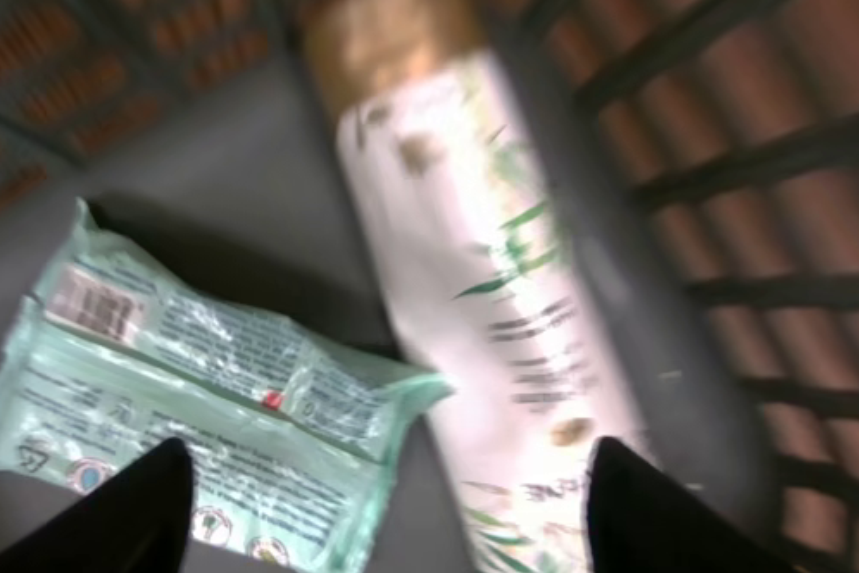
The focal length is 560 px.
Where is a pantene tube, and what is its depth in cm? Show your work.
Pixel: (490, 313)
Endpoints: (389, 308), (568, 245)
Size in the image = √((568 − 389)² + (308 − 245)²) = 190 px
True size ≈ 5.3 cm
Distance from the camera = focal length × true size ÷ size in the image = 560 × 5.3 ÷ 190 = 15.6 cm
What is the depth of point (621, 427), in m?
0.159
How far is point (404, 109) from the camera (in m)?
0.142
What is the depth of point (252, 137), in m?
0.179
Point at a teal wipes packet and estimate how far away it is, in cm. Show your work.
Pixel: (142, 363)
Endpoints: (12, 328), (383, 508)
Size in the image = √((383 − 12)² + (508 − 328)²) = 412 px
True size ≈ 12.3 cm
Distance from the camera = focal length × true size ÷ size in the image = 560 × 12.3 ÷ 412 = 16.7 cm
